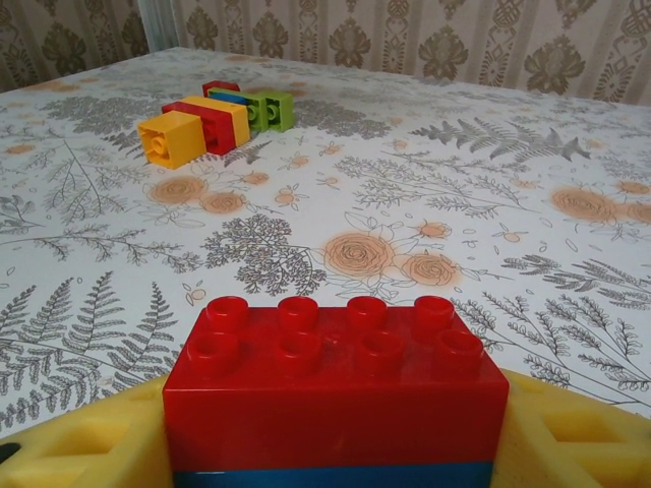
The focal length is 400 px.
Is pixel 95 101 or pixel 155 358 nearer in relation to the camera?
pixel 155 358

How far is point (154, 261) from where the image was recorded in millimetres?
226

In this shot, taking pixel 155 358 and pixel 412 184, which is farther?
pixel 412 184

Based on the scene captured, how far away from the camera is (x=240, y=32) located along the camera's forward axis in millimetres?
665

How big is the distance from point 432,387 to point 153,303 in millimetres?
168

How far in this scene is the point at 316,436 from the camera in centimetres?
7.2

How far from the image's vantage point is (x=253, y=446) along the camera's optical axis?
0.235ft

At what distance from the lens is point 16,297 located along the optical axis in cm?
20.3

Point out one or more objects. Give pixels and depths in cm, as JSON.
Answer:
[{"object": "long red brick", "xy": [336, 391], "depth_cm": 6.9}]

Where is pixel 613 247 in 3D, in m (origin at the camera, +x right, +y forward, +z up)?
(0.174, 0.239, -0.002)

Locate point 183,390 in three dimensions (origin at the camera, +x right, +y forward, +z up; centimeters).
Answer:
(-2.5, 6.8, -2.5)

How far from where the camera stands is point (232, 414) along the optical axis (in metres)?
0.069

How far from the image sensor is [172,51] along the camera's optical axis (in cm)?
65.5

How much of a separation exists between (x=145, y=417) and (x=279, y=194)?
0.226m

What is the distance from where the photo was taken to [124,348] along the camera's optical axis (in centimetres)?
17.8

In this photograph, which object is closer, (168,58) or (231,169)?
(231,169)

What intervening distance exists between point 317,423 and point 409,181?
25.4 centimetres

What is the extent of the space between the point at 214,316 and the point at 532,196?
0.885 ft
